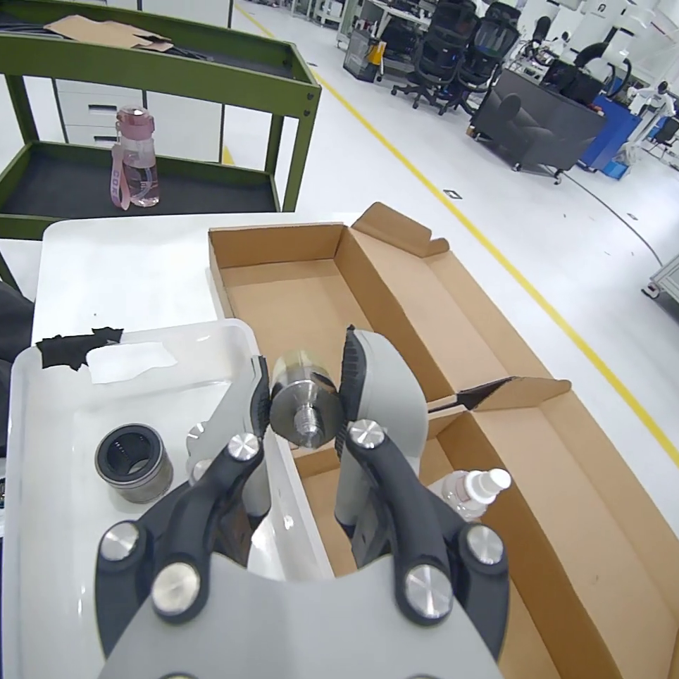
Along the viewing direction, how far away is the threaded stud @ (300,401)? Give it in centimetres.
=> 11.1 cm.
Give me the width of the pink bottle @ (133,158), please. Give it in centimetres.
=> 9.5 cm.
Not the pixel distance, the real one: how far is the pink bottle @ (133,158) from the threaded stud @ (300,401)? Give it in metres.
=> 0.897 m.
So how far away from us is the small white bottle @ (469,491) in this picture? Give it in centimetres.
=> 26.2 cm.
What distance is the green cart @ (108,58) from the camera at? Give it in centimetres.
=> 49.3 cm.
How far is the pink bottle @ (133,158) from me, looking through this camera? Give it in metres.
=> 0.754 m.
